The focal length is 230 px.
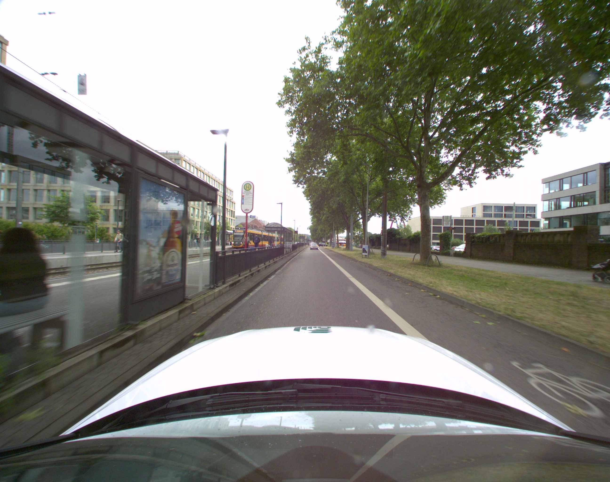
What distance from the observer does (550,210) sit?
4795cm

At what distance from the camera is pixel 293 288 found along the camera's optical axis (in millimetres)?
7567

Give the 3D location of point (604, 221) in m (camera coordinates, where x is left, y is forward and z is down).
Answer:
(-51.55, 39.79, -3.14)

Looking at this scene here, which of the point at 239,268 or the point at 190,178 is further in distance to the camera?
the point at 239,268

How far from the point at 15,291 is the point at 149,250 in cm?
138

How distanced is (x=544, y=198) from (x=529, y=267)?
51946mm

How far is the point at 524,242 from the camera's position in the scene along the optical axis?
17.1m

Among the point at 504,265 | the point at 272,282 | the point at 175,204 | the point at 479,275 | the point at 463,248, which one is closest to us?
the point at 175,204

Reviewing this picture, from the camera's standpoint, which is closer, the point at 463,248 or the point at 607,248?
the point at 607,248

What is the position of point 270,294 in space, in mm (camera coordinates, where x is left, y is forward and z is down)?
(1190, 6948, 1640)

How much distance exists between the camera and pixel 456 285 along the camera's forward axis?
760 centimetres

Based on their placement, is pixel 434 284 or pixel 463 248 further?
pixel 463 248

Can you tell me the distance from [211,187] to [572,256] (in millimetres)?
20068

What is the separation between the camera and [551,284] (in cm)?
819

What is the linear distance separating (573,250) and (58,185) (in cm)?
7591

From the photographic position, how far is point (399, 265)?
14.1 m

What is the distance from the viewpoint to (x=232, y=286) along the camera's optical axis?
22.6 feet

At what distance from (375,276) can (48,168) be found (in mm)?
10226

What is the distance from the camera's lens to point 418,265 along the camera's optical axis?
44.6 feet

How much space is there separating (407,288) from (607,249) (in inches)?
527

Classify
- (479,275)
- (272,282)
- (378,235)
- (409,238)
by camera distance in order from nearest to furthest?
(272,282)
(479,275)
(409,238)
(378,235)

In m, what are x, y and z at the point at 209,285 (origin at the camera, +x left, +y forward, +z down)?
(2.58, 5.90, 1.16)

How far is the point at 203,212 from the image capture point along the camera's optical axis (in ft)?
17.6
